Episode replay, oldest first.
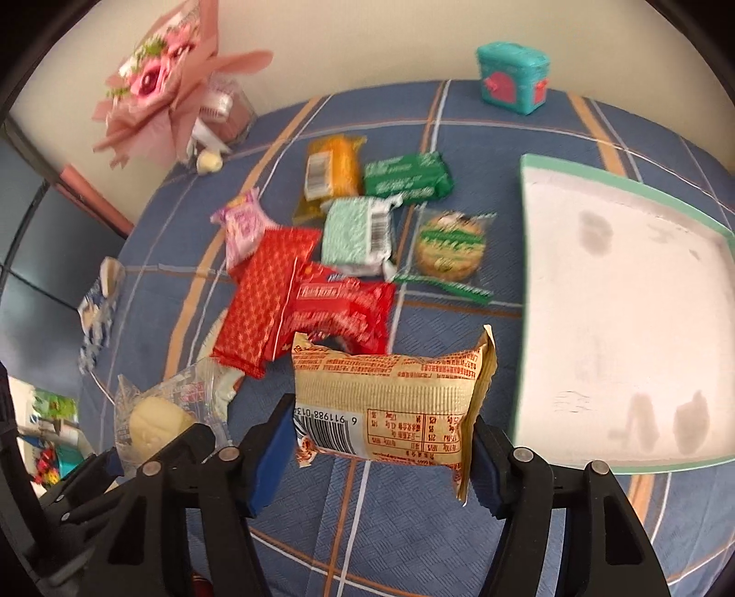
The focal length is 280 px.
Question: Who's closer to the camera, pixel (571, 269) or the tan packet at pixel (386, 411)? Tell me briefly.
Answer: I'd say the tan packet at pixel (386, 411).

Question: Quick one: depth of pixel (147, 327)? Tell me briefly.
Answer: 288 millimeters or so.

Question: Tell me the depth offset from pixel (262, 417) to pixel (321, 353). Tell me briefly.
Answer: Roughly -81 millimeters.

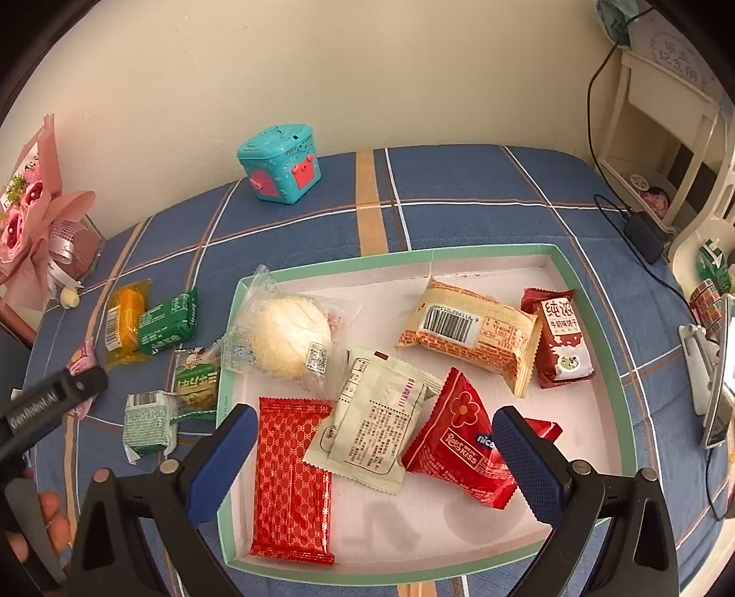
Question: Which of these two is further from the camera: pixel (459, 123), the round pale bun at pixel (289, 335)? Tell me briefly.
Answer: Pixel (459, 123) sits farther back.

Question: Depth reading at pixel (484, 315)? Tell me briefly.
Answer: Estimated at 173 millimeters.

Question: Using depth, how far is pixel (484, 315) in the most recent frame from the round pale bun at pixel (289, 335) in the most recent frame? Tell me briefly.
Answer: About 127 millimeters.

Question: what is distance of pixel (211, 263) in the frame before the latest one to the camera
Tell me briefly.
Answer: I'd estimate 282 millimeters.

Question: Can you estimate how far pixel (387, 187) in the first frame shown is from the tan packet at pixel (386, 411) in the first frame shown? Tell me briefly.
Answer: About 185 millimeters, straight-line.

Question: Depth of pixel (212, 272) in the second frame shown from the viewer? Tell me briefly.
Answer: Roughly 276 millimeters.

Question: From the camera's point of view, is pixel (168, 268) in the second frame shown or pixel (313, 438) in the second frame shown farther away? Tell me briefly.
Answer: Pixel (168, 268) in the second frame shown is further.

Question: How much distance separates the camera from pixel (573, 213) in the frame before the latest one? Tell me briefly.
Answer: That's 181 millimeters.

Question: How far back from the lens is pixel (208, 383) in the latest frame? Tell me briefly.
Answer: 193 millimeters, roughly.

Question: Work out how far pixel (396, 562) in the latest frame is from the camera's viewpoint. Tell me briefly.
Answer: Its depth is about 137 millimeters.

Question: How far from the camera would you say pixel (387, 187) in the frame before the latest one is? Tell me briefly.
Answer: 213 millimeters from the camera.

